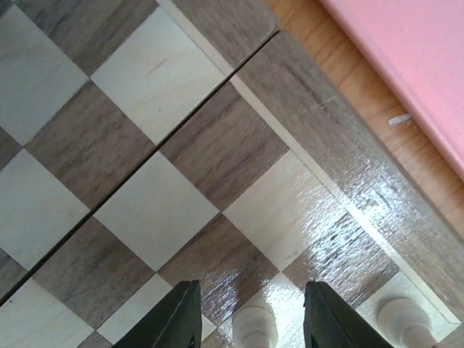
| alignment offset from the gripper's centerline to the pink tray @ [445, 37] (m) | 0.072 to the right, then 0.068 up |
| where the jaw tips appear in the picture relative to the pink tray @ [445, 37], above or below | below |
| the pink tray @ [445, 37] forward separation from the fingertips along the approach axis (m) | 0.065 |
